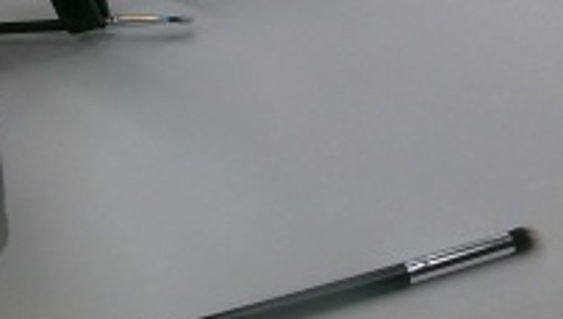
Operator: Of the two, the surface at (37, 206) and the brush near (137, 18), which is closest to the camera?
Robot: the surface at (37, 206)
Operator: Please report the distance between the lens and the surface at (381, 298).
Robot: 21.2 cm
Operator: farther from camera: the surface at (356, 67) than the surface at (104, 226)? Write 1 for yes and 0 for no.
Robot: 1
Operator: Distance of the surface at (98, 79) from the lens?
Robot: 32.5 cm
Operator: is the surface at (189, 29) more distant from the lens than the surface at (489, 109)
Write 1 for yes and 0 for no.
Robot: 1
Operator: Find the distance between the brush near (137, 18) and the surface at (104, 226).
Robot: 17.3 cm
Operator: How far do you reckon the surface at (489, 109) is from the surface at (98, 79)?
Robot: 20.3 cm
